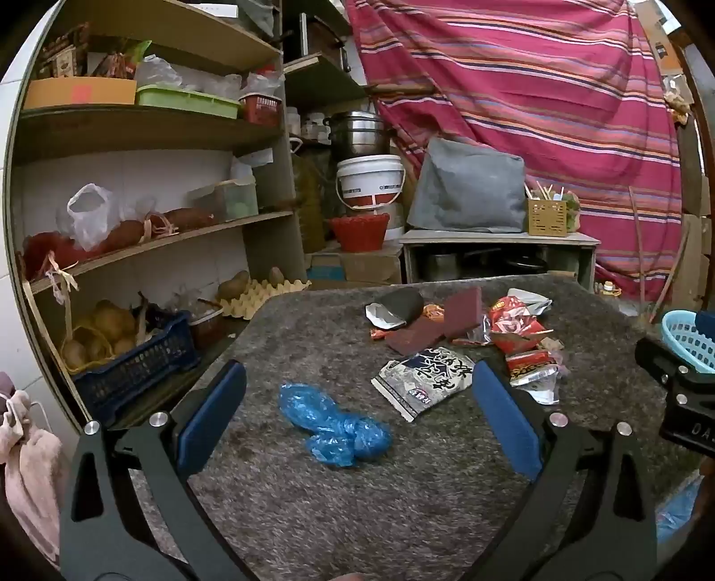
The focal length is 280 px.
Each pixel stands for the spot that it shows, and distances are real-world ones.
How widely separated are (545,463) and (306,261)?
99.5 centimetres

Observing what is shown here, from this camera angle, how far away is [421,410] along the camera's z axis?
0.254m

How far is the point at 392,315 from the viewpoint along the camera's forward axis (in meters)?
0.415

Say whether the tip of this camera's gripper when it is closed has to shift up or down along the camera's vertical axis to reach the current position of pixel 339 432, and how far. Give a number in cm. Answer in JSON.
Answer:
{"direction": "down", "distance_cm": 9.2}

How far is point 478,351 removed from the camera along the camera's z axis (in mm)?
351

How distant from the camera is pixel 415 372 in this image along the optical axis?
0.304 meters

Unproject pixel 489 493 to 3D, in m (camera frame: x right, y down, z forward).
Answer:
(0.103, 0.163, 0.152)

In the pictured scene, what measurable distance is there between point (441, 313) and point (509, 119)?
1118mm

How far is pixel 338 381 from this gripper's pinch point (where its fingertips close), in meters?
0.222

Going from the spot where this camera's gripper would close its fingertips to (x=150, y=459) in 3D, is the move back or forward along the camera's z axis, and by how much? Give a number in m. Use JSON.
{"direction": "back", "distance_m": 0.086}

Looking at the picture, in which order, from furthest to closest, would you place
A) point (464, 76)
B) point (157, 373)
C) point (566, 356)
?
point (464, 76) → point (157, 373) → point (566, 356)

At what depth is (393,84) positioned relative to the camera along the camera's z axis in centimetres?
113.1

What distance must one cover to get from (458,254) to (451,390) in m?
0.857

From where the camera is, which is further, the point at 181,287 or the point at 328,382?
the point at 181,287

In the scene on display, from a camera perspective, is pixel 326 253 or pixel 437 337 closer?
pixel 437 337

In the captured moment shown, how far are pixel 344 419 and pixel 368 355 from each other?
165 millimetres

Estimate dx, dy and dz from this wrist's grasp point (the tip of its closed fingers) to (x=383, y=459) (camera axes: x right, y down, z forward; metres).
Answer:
(0.023, 0.121, 0.081)

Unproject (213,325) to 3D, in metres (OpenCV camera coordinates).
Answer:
(-0.373, 0.103, 0.644)

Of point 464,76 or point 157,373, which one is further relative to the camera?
point 464,76

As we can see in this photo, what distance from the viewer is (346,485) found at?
188 millimetres

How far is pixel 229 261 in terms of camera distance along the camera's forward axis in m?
0.971

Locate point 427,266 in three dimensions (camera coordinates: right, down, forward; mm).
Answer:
(279, -74, 1079)

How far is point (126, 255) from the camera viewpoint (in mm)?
376

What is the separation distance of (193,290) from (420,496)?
76.5 cm

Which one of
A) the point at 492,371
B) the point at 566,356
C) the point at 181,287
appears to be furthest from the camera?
the point at 181,287

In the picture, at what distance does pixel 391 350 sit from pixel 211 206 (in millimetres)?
666

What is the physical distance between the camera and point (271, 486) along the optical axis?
186 millimetres
